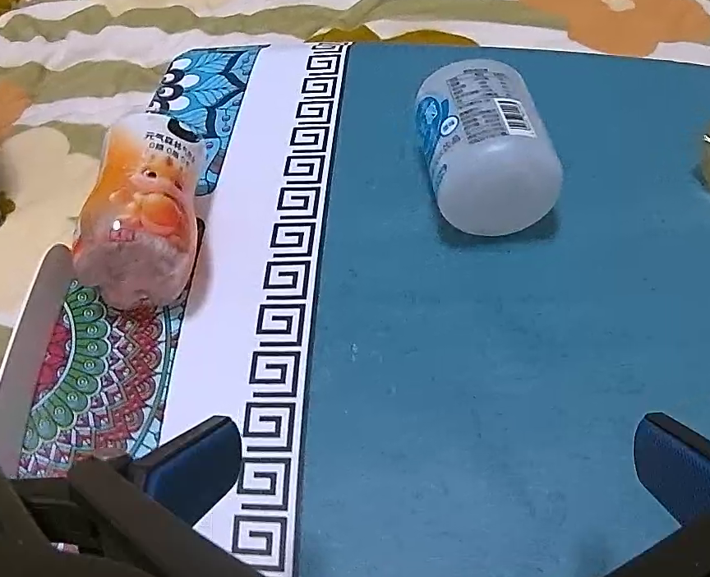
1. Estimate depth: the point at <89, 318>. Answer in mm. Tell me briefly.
The depth is 279 millimeters.
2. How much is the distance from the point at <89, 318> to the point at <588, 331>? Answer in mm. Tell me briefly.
Looks like 236 millimeters.
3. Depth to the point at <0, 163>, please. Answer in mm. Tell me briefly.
Looks like 658 millimeters.
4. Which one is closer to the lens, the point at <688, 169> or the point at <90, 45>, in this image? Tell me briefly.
It's the point at <688, 169>.
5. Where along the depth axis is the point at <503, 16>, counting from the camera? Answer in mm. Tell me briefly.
About 730 millimeters from the camera.
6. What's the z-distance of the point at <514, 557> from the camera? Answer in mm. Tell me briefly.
The depth is 212 millimeters.
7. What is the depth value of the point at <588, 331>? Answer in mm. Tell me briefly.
It's roughly 264 millimeters from the lens.
